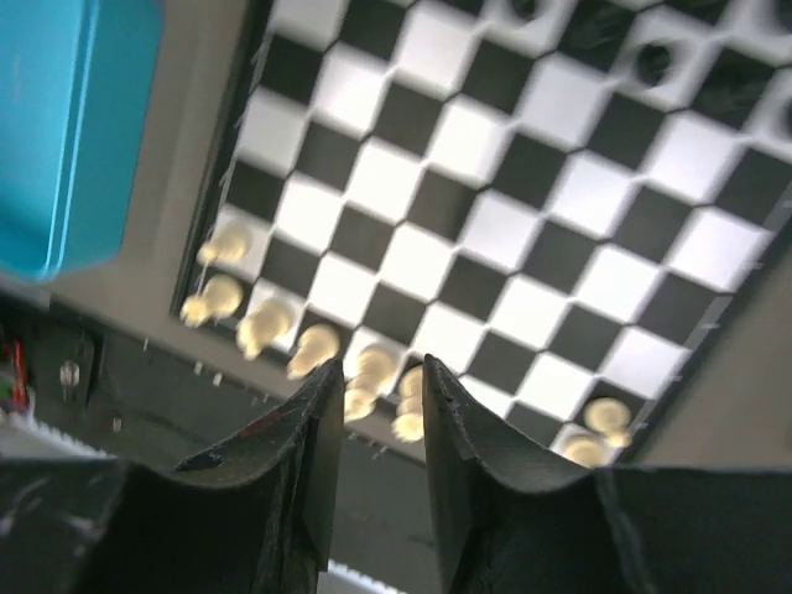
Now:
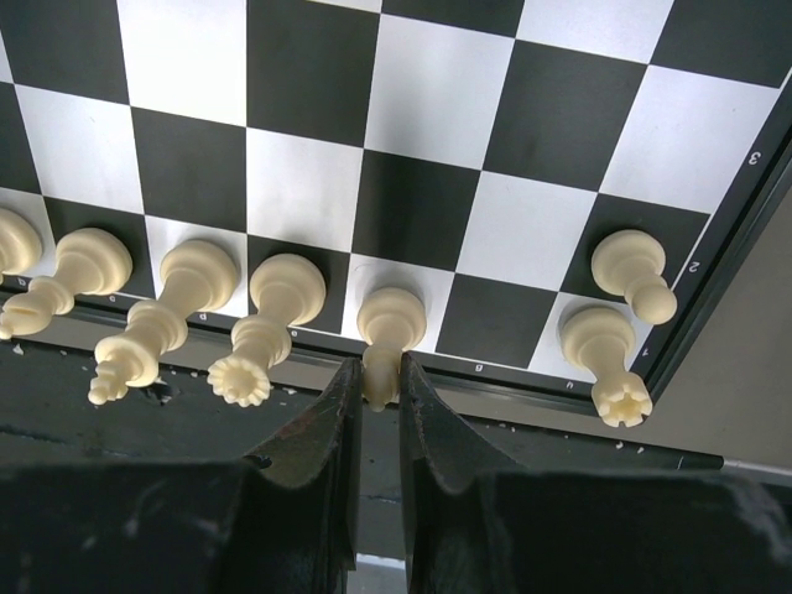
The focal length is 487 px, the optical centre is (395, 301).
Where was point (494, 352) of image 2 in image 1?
hidden
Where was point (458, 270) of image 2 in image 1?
[516, 395]
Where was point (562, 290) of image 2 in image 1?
[570, 420]
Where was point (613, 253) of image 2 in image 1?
[601, 408]
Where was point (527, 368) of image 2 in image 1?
hidden
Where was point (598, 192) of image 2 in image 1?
[599, 374]
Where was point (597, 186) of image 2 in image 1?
[599, 370]
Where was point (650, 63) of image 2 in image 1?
[633, 322]
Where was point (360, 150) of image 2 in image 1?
[485, 322]
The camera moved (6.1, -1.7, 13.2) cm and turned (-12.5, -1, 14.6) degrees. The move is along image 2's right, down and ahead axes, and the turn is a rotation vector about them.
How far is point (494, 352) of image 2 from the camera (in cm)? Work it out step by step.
Same point in image 1: hidden, so can't triangulate
Depth by eye ≈ 17.9 cm
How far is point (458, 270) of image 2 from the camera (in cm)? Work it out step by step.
Same point in image 1: (516, 395)
Lens distortion: small
Without the rotation = (516, 395) rotated by (12.5, 1, -14.6) degrees = (530, 255)
Disparity in x = 530 - 458 = 72 px
Pixels from centre = 530 - 395 = 135 px
Depth = (focal length · move right - pixels from centre · move ahead) / disparity = (487 · 6.1 - 135 · 13.2) / 72 = (2970.7 - 1782) / 72 = 1188.7 / 72 = 16.5 cm
